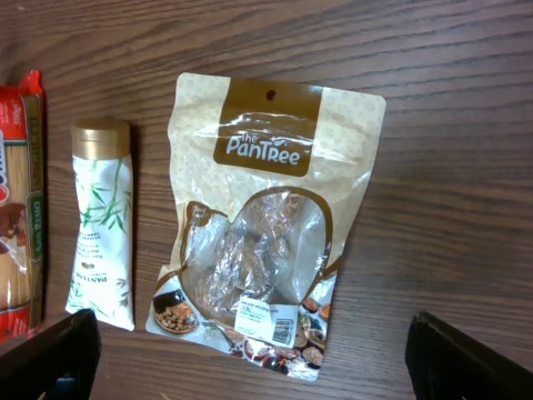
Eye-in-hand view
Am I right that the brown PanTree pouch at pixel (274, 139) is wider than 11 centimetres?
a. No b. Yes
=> b
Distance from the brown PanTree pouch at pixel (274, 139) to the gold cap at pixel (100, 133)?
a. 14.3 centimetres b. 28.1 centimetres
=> a
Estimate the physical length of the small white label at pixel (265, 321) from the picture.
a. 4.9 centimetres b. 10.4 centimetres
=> a
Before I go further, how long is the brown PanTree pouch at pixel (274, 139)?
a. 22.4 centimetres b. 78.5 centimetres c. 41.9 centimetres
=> a
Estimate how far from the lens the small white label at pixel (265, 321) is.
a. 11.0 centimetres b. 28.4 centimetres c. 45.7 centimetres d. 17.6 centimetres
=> b
